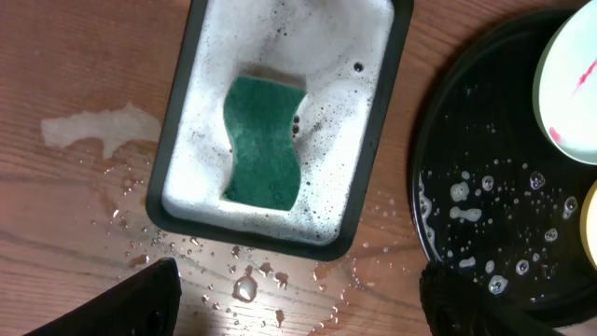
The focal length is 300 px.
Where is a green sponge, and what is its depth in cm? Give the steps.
Location: (263, 140)
Opposite edges: (258, 206), (266, 80)
Size in pixels = √((266 - 258)² + (206 - 80)²) = 126 px
Real size ≈ 11.3 cm
Distance from the camera = focal length · real size / size in pixels = 300 · 11.3 / 126 = 26.9 cm
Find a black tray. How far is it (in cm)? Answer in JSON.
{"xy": [485, 215], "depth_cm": 33.9}
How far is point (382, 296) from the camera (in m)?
0.337
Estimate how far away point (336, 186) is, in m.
0.305
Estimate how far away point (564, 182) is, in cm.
35.2
